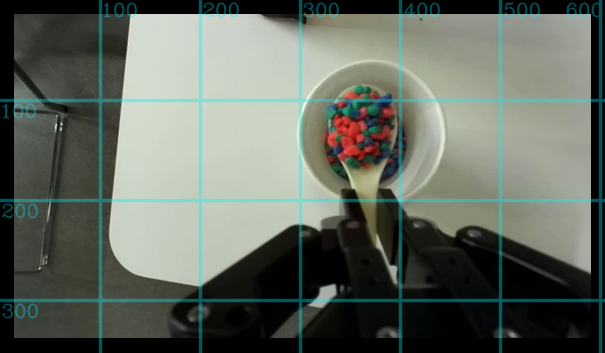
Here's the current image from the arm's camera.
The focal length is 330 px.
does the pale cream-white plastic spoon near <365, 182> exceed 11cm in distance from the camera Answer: Yes.
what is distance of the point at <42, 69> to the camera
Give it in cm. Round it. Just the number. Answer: 120
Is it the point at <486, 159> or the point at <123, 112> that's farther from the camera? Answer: point at <123, 112>
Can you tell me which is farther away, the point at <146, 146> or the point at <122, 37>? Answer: point at <122, 37>
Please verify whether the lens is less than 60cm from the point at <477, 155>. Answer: Yes.
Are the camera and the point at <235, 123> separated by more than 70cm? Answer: No.
